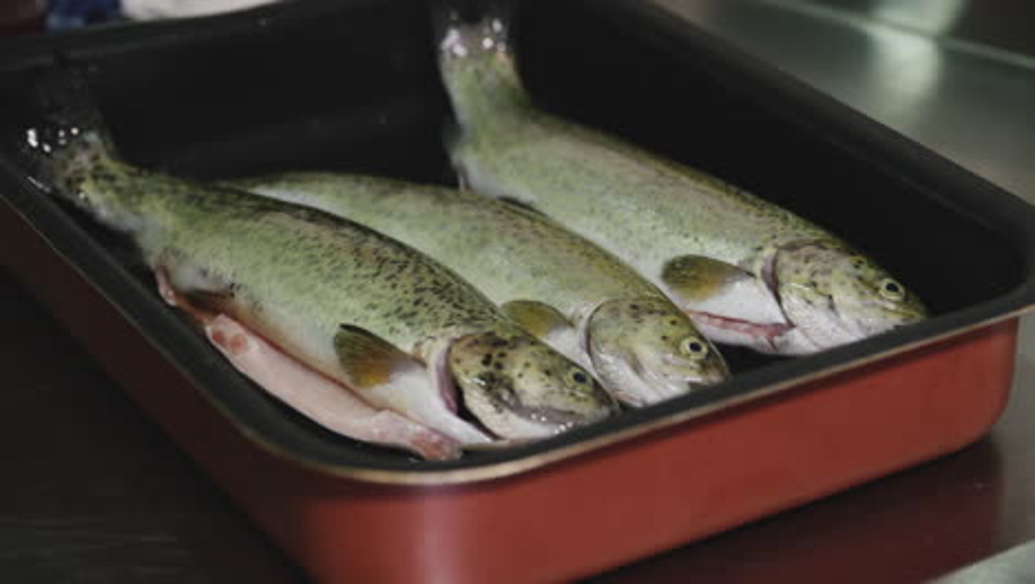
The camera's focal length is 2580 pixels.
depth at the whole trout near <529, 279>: 980 millimeters.
